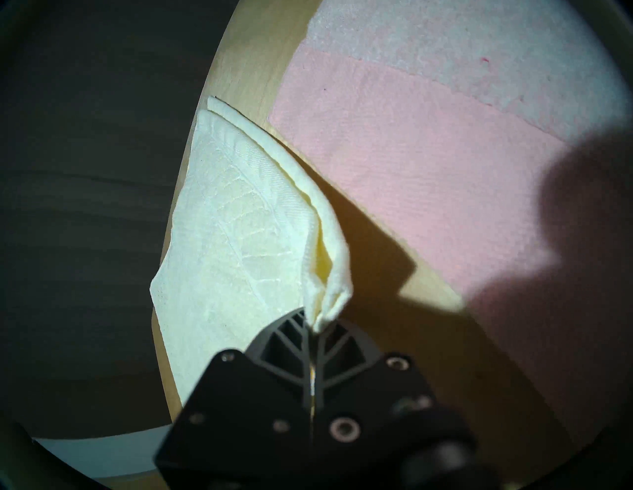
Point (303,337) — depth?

9.0 centimeters.

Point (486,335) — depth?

7.1 centimeters.

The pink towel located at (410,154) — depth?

8.9 centimeters.

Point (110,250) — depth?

93.9 centimeters.

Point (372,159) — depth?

10.3 centimeters.

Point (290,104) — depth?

14.9 centimeters.

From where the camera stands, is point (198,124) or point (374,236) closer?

Point (374,236).

